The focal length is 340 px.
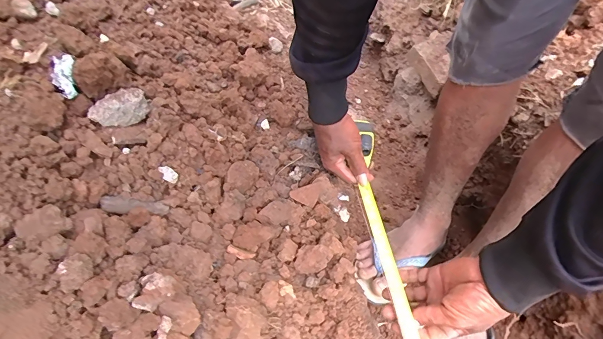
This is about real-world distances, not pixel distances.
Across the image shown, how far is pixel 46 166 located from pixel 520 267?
0.489 metres

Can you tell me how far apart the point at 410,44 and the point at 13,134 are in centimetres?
102.1

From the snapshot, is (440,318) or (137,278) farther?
(440,318)

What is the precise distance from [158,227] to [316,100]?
0.815 ft

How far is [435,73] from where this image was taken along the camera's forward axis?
0.927 metres

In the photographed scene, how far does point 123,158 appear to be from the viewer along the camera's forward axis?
38.8cm

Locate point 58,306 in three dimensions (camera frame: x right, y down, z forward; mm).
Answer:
(-182, 102, 256)

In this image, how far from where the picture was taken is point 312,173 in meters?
0.531

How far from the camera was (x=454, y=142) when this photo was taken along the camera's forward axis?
60.6 cm

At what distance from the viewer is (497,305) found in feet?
1.214

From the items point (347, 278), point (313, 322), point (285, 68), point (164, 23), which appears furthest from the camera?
point (285, 68)

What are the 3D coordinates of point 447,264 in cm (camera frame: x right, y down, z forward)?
(18.4, 12.0, 43.3)

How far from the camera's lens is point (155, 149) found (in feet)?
1.335

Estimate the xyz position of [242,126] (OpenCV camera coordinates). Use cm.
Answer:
(-9.0, -6.6, 52.0)

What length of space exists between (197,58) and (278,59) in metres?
0.183

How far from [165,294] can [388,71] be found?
104.2cm

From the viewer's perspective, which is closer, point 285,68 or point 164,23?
point 164,23

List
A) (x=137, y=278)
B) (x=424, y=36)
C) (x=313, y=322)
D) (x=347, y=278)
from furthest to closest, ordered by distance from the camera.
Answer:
1. (x=424, y=36)
2. (x=347, y=278)
3. (x=313, y=322)
4. (x=137, y=278)

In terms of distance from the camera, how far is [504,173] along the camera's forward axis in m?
0.691

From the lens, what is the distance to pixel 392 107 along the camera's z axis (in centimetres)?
108.3

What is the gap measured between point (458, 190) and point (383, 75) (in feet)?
1.978

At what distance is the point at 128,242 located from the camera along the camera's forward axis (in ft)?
1.037

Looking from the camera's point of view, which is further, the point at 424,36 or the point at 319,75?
the point at 424,36
